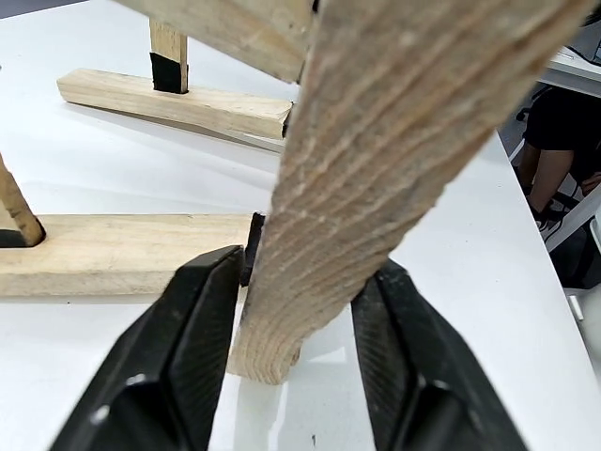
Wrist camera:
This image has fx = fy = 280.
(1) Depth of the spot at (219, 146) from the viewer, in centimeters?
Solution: Around 24.9 cm.
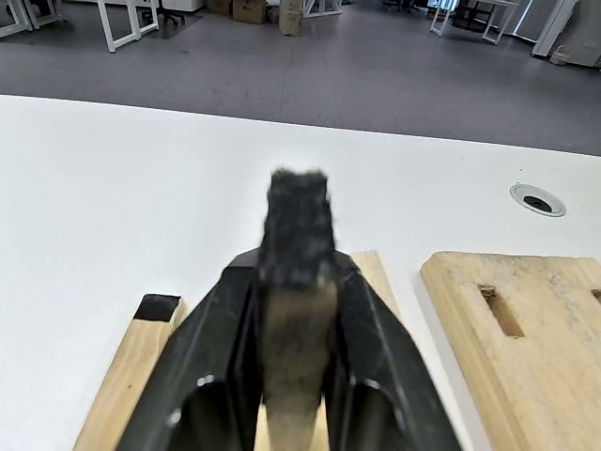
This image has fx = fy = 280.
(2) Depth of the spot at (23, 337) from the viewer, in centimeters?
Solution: Around 16.4 cm.
